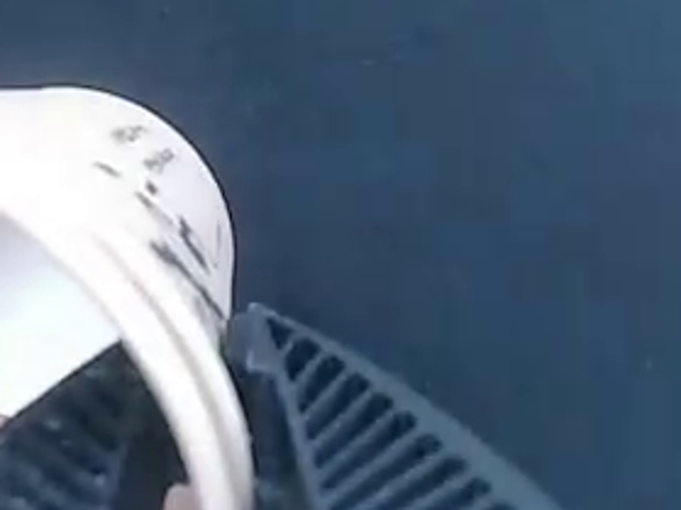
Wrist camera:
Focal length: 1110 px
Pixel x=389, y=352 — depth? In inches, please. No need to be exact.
10
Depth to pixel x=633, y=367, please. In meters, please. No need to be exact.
0.30
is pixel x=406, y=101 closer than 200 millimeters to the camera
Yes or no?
no
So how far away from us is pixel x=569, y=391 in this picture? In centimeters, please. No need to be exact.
29
